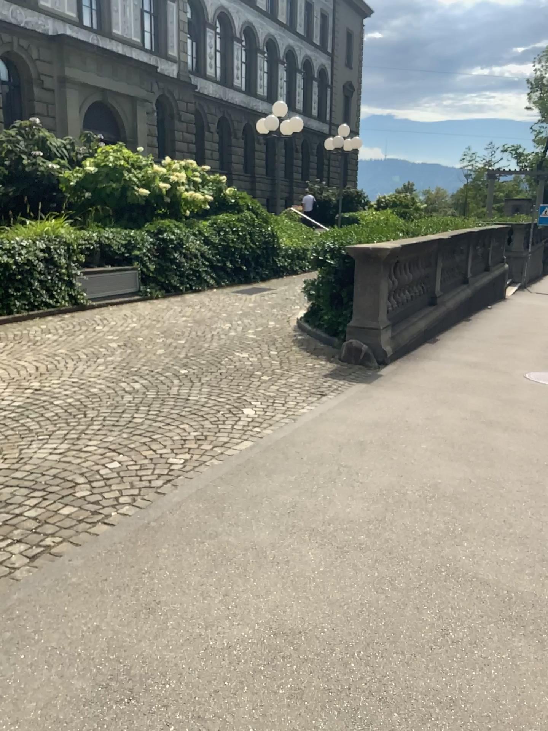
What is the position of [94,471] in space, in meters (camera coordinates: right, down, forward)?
(-1.06, 0.68, 3.62)

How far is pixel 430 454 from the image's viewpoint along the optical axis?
13.6 feet

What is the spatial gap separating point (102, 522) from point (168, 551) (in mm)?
467

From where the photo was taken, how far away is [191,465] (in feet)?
12.4

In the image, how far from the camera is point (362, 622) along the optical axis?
2.29 metres

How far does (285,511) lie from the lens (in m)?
3.19

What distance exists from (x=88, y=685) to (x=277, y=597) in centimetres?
79

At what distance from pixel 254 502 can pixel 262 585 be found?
2.61ft

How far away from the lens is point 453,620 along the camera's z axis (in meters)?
2.34

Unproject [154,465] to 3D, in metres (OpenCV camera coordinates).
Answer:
(-0.73, 0.66, 3.74)

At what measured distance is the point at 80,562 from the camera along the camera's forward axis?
2.60 m

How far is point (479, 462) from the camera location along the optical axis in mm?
4051

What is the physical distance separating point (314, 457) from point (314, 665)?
1.98 metres

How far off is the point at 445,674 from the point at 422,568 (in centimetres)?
66

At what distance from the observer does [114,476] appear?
3.56 m

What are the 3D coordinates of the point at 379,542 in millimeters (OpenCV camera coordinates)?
(510, 884, 2908)

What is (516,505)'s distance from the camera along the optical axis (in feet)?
11.3

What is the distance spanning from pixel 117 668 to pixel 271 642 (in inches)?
20.8
